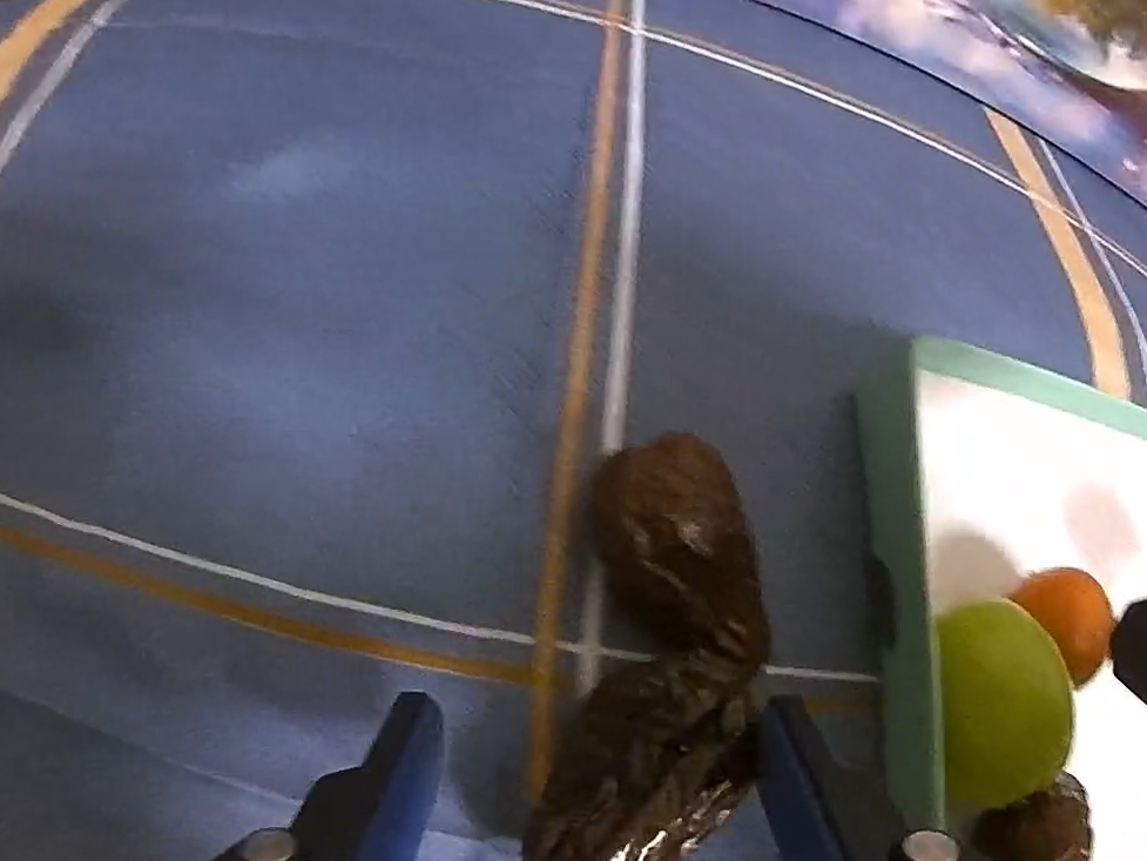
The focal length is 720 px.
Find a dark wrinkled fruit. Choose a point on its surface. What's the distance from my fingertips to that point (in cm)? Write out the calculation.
Where the fingertips would meet: at (588, 704), depth ≈ 13.1 cm
Dark wrinkled fruit: at (673, 536), depth ≈ 14.0 cm
Forward = object depth - fingertip depth = 14.0 - 13.1 = 0.9 cm
Right of the fingertips ≈ 1.7 cm
Down from the fingertips ≈ -3.1 cm
Distance = √(forward² + right² + down²) = √(0.9² + 1.7² + (-3.1)²) = 3.6 cm
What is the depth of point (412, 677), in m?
0.14
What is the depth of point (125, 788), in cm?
11.7
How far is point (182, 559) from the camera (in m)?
0.14
